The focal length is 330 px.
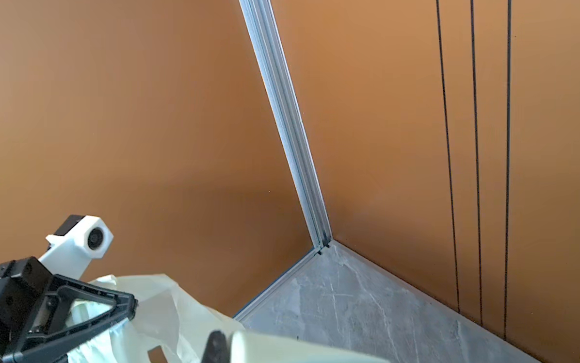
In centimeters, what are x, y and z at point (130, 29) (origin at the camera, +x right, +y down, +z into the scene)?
(-27.8, -24.8, 51.5)

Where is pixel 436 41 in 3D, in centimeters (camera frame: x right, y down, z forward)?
(18.4, -17.0, 45.0)

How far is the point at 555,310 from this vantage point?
21.39 inches

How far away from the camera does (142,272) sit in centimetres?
63.8

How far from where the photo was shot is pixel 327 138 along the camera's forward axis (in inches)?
28.44

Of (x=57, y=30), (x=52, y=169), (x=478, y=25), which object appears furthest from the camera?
(x=52, y=169)

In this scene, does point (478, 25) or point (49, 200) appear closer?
point (478, 25)

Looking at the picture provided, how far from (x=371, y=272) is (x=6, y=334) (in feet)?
2.274

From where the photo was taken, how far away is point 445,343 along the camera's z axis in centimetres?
63.5

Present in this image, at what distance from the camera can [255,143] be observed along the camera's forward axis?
0.738 metres

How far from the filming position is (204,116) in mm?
642

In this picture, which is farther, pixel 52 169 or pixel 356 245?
pixel 356 245

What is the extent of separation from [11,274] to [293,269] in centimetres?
71.8

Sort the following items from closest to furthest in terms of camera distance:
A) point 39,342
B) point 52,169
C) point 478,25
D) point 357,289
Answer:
point 39,342 → point 478,25 → point 52,169 → point 357,289

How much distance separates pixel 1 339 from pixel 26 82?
39.5cm

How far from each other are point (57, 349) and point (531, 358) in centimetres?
66.8

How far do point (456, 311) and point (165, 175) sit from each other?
0.614m

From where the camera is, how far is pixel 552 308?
54.5 cm

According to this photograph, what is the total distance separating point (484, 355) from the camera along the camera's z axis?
2.000 feet

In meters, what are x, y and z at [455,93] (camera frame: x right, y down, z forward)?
(0.213, -0.111, 0.472)

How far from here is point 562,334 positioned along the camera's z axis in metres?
0.557

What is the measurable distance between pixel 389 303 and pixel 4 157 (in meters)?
0.745

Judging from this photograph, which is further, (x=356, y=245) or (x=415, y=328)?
(x=356, y=245)
